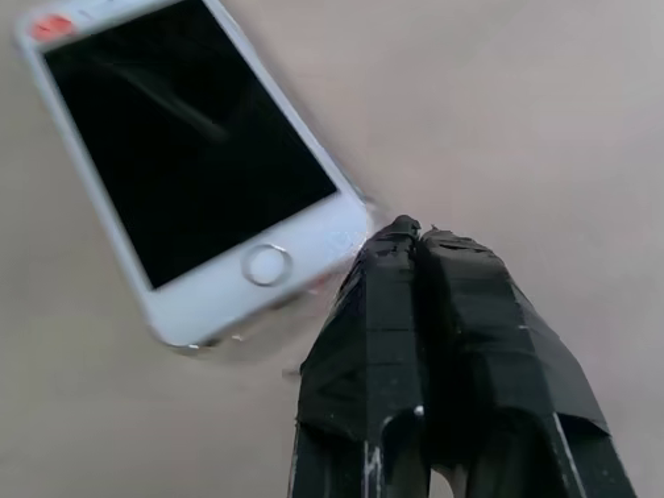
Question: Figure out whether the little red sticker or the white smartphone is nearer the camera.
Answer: white smartphone

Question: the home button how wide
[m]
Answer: 0.012

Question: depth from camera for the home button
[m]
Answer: 0.135

